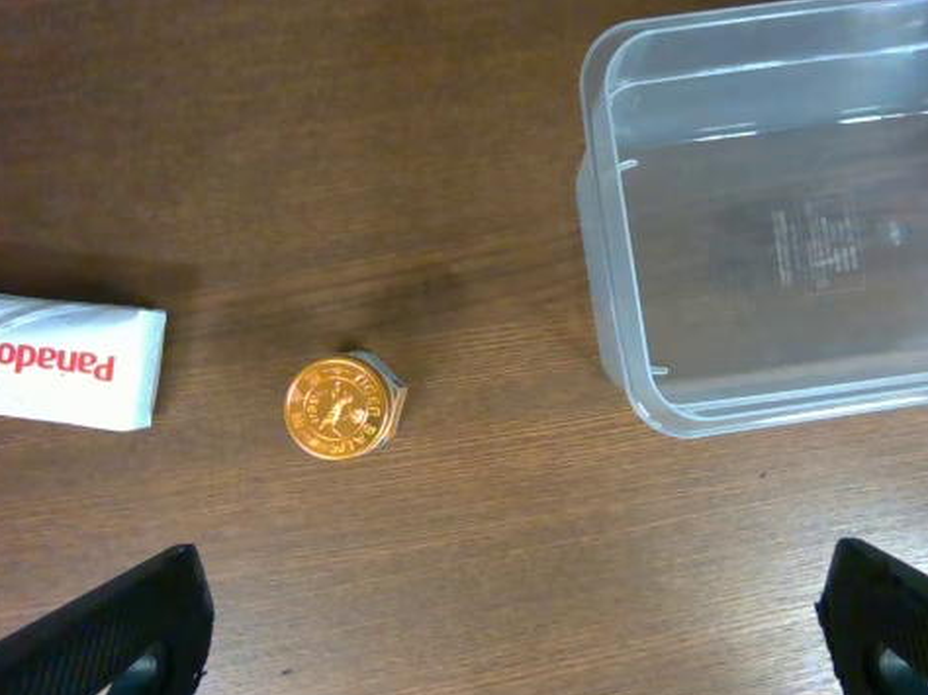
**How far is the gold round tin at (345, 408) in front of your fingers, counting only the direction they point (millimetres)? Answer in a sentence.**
The forward distance from the fingertips along the gripper's pointing direction to the gold round tin at (345, 408) is 132 millimetres.

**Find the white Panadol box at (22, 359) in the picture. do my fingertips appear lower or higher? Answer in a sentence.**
In the picture, the fingertips appear lower than the white Panadol box at (22, 359).

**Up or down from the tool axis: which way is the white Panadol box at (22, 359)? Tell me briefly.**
You'd move down.

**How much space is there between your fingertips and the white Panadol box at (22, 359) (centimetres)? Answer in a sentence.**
The white Panadol box at (22, 359) sits 25.5 centimetres from the gripper's fingertips.

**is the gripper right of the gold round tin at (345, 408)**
Yes

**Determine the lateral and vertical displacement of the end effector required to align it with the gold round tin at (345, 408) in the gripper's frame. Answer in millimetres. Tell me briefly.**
Move 66 millimetres left and 50 millimetres down.

